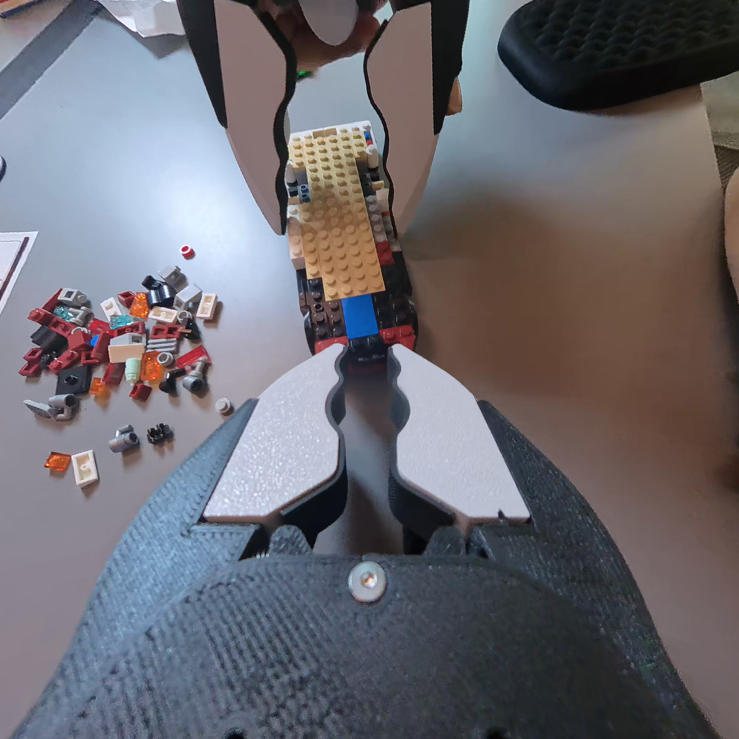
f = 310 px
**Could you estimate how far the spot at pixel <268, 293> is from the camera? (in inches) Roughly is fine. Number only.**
7

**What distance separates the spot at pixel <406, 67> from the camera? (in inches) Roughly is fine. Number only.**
5

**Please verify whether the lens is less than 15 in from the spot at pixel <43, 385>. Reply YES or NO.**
YES

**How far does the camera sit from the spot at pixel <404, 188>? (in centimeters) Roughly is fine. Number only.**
16

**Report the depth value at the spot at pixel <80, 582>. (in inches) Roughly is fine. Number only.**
5

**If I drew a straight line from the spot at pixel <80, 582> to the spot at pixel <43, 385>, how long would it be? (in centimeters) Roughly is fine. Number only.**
11

